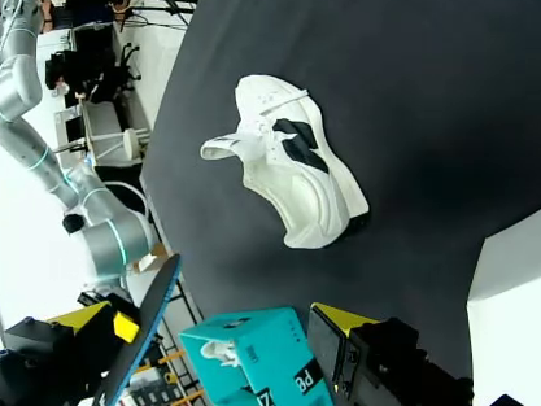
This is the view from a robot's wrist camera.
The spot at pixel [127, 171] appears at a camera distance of 203.0 cm.
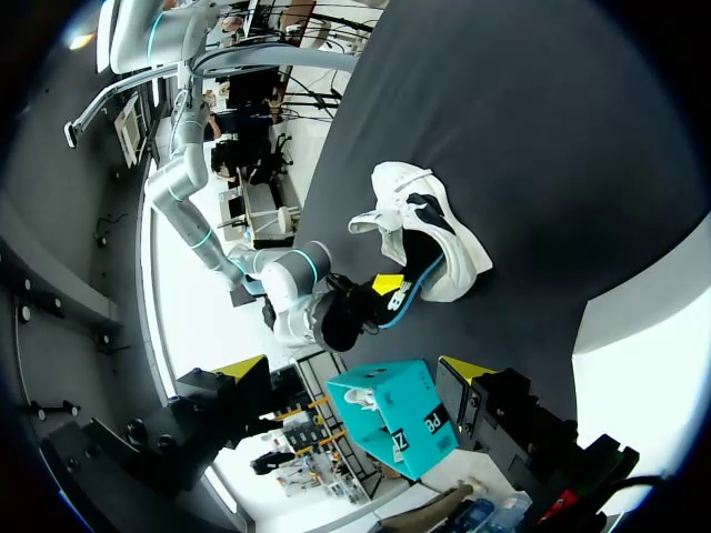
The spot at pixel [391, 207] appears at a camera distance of 36.8 cm.
